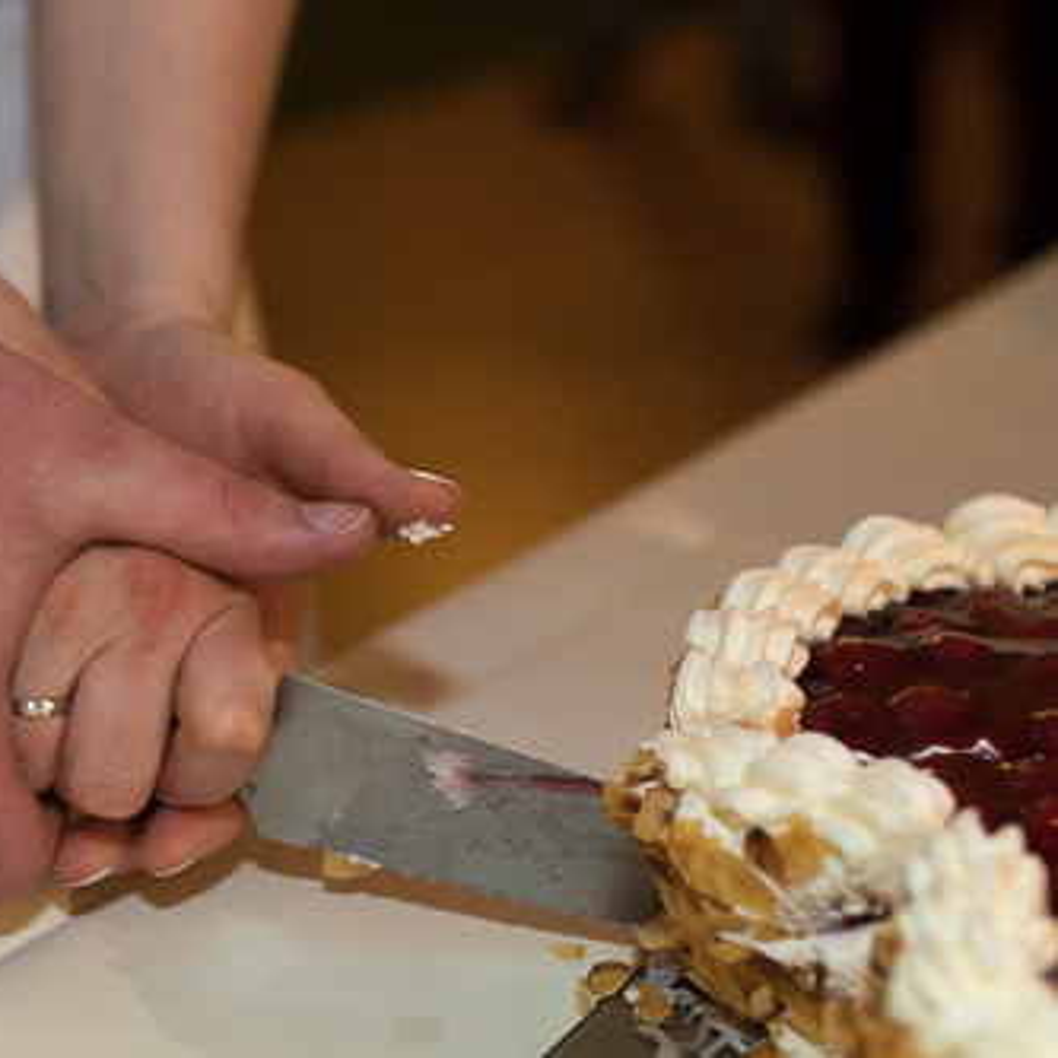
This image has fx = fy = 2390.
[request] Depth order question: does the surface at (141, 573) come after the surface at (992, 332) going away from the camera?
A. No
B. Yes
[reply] A
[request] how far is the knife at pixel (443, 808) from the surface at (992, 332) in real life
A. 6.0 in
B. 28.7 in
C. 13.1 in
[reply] C
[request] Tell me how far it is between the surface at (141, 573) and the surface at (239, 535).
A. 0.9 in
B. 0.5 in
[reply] A
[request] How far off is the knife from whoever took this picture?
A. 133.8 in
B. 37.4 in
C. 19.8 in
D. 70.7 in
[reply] C
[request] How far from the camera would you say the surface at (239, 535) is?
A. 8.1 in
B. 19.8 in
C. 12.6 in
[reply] B
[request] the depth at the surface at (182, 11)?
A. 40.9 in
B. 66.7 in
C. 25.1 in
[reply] C
